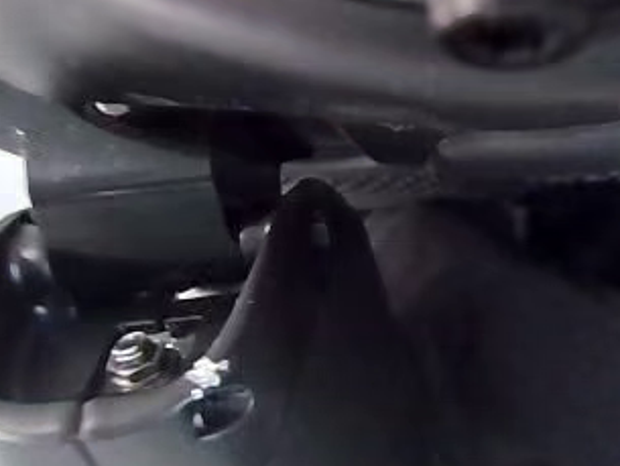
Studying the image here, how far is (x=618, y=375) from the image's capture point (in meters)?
0.092

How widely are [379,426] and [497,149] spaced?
0.039 m

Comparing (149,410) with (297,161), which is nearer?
(149,410)

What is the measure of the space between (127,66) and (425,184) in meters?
0.042

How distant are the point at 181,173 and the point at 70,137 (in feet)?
0.040

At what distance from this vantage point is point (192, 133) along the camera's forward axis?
0.227ft

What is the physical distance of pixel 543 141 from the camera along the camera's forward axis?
0.063 metres

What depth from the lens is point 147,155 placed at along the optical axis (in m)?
0.069

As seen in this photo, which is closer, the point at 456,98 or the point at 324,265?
the point at 456,98

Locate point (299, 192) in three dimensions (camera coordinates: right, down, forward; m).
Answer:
(-0.001, -0.005, 0.078)

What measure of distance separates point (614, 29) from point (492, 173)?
24 mm

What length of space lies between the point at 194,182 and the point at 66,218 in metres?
0.015

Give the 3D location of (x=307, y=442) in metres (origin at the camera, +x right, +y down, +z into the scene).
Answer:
(0.000, 0.023, 0.068)

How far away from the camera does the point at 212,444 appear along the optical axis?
6.0cm

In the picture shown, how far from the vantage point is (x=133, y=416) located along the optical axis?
0.060 m

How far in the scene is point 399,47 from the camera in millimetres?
54

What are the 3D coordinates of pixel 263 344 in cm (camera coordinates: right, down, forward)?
(-0.5, 1.2, 6.5)

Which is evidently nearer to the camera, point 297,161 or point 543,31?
point 543,31

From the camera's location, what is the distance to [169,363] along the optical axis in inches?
2.69

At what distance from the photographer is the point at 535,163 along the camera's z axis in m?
0.066
